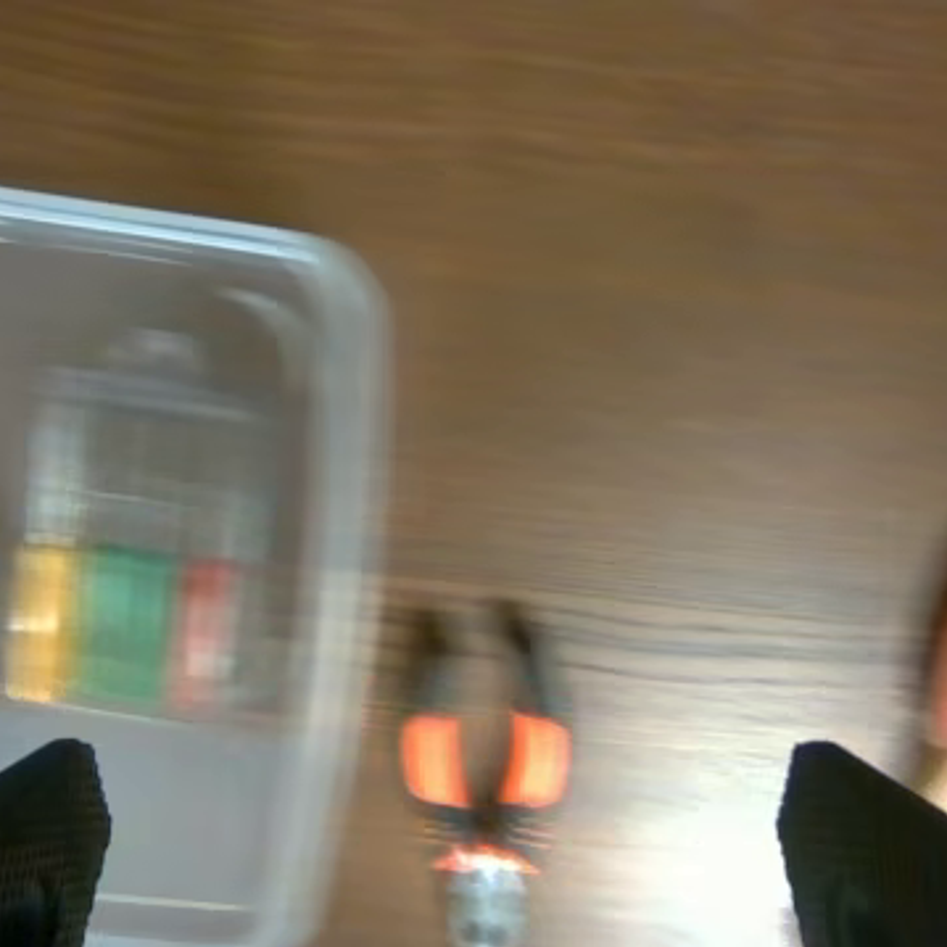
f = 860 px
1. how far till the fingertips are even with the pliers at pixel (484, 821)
about 0.165 metres
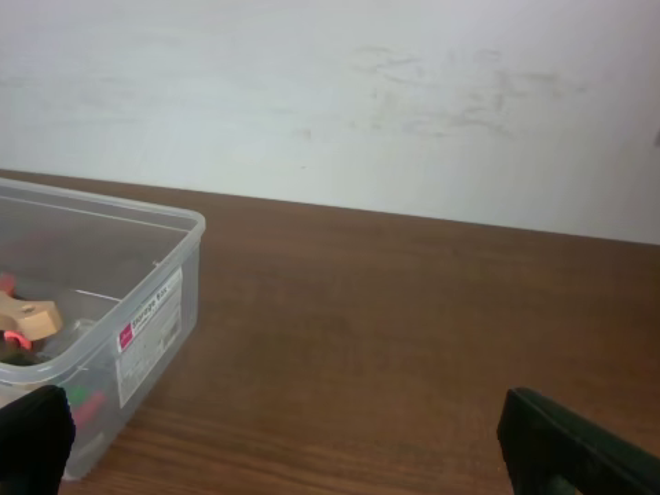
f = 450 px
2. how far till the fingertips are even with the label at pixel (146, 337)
about 0.165 metres
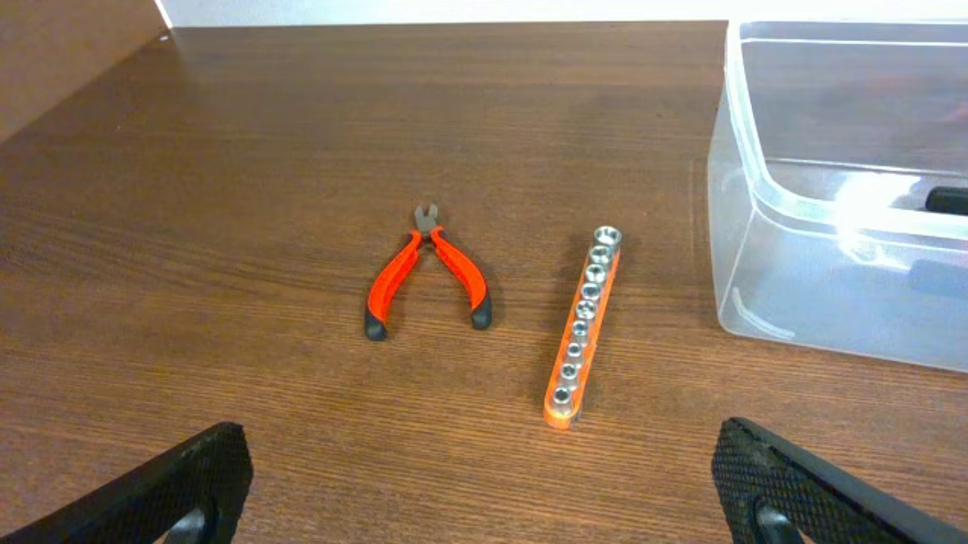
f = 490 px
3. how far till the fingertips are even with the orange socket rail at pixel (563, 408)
about 0.107 metres
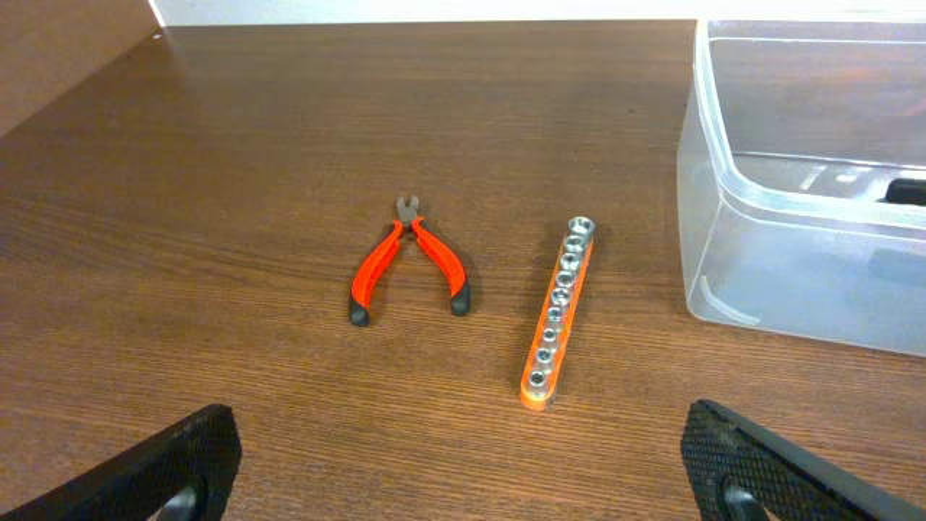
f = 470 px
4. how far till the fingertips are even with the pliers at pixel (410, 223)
about 0.229 metres
